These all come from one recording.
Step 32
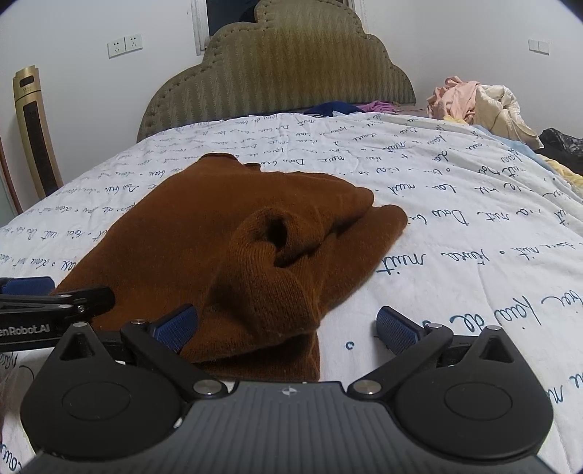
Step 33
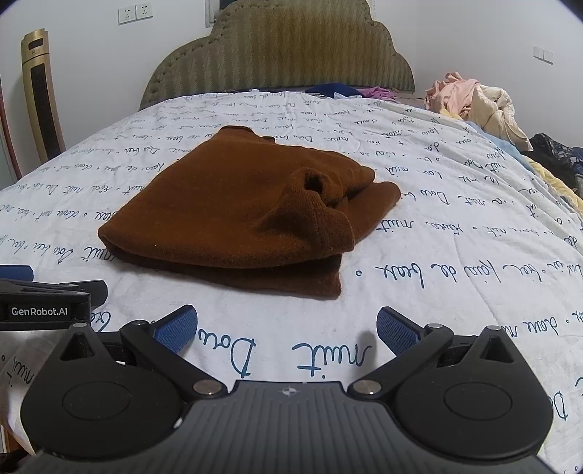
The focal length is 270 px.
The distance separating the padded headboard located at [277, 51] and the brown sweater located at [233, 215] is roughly 149.2 centimeters.
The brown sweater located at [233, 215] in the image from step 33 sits 21.4 centimeters from the camera.
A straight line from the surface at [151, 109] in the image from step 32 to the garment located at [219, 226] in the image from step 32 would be 124.7 centimeters long.
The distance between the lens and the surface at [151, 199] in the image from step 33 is 22.0 centimeters.
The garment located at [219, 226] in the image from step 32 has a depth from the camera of 18.7 centimeters.
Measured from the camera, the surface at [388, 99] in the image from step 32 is 183.2 centimeters away.
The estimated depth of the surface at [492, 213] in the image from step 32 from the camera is 23.4 centimeters.
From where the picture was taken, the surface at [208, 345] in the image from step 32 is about 10.8 centimeters away.
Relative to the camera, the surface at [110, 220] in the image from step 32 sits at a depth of 30.4 centimeters.
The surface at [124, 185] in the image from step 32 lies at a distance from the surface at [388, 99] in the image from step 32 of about 208.0 centimeters.
